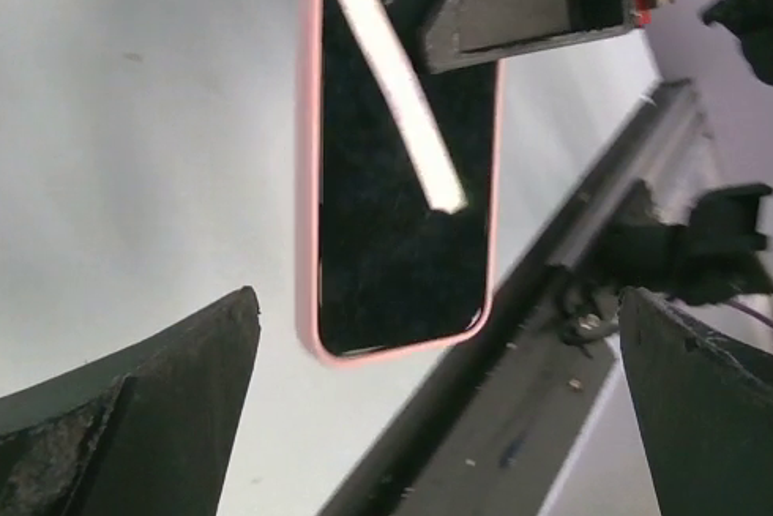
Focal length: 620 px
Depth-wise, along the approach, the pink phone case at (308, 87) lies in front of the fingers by 6.4 centimeters.
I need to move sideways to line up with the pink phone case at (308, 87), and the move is 3.7 centimeters left.
